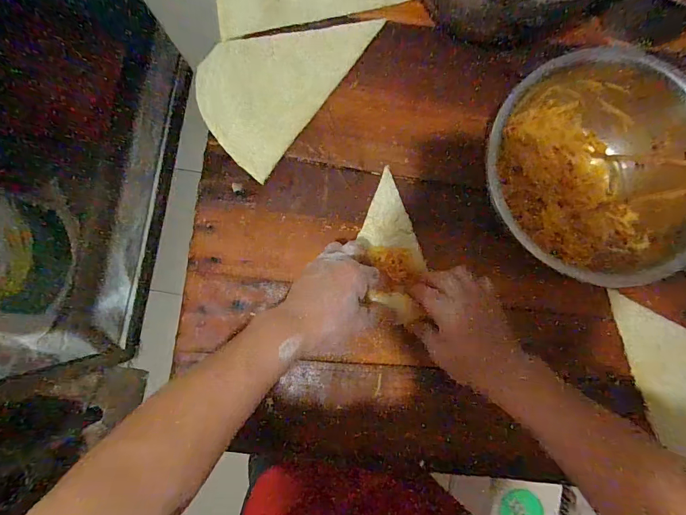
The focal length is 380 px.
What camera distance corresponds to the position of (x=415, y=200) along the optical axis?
18.39 inches

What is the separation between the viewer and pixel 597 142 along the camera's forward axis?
1.541ft

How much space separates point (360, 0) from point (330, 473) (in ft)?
1.866

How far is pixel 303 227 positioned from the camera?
1.543 feet

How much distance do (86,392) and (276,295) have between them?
208mm

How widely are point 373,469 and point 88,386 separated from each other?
0.977 feet

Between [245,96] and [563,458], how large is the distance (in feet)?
1.668

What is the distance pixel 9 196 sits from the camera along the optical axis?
265mm

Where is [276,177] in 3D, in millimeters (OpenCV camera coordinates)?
(-83, -99, 471)

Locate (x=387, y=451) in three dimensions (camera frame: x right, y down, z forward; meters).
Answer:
(0.050, 0.218, 0.430)

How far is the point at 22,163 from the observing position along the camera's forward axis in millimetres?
278

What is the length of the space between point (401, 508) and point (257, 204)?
1.231 feet

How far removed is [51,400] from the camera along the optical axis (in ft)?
0.911

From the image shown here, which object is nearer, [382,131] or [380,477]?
[380,477]

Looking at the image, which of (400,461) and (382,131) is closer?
(400,461)

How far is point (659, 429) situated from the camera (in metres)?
0.451

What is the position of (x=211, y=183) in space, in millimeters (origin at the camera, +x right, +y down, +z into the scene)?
(-158, -89, 459)

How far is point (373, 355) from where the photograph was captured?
1.495ft

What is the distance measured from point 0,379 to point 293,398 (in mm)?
272

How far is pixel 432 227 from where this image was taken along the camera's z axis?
1.503ft
